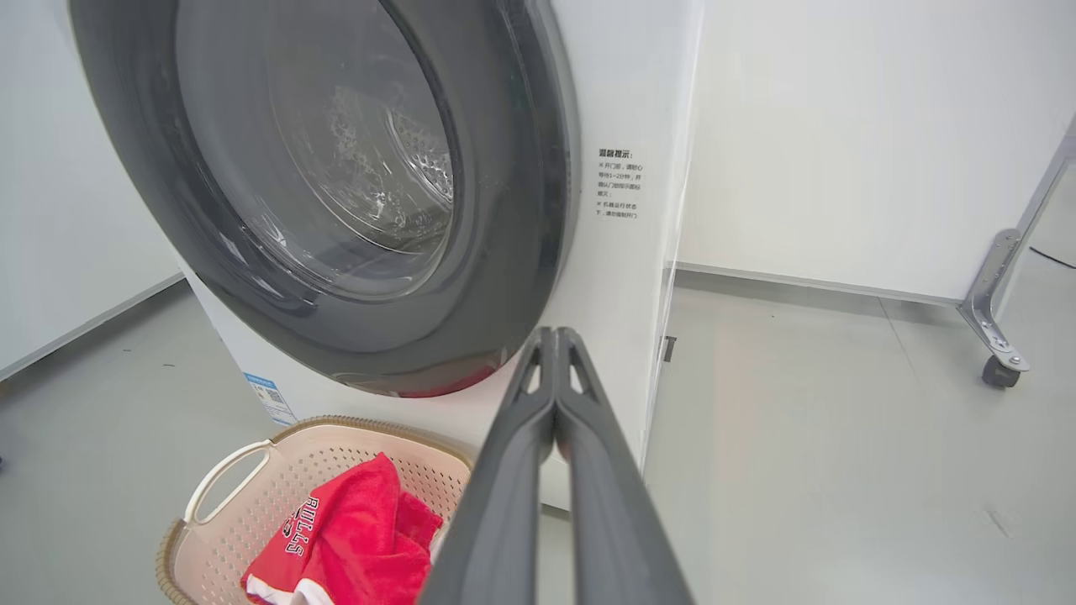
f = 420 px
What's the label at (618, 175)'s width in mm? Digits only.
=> 29
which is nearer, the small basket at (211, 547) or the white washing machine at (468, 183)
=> white washing machine
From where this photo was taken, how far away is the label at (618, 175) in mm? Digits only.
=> 259
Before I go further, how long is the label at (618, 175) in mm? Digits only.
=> 45
